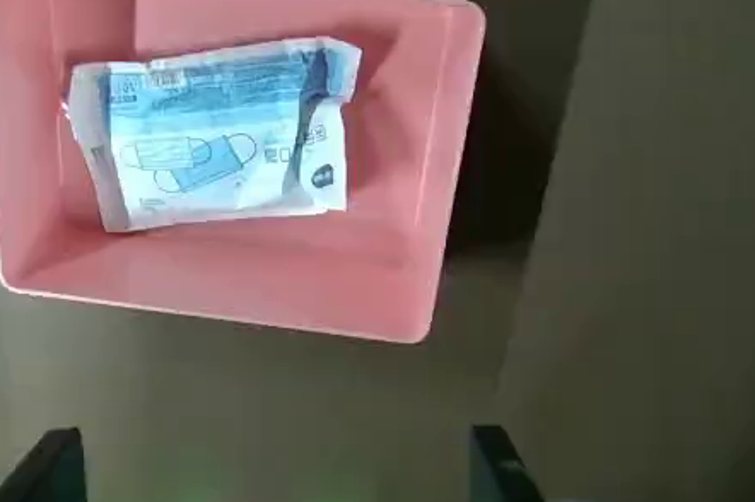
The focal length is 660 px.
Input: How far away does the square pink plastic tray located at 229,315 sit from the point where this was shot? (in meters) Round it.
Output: 0.48
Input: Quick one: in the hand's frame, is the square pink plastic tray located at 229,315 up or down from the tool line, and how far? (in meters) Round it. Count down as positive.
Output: 0.07
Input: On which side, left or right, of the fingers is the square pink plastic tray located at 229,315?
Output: left
